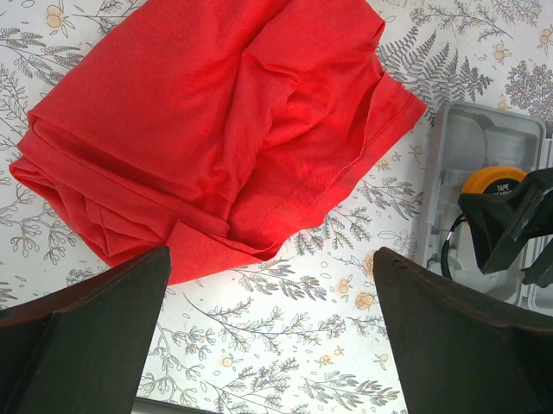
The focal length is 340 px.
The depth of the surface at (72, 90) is 24.5 centimetres.
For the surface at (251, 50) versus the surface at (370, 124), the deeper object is the surface at (370, 124).
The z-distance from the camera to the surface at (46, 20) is 26.9 centimetres.
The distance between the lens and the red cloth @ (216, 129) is 26.9 centimetres.
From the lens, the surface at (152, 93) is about 26.0 centimetres away.
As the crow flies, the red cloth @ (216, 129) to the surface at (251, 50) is 7.1 centimetres.
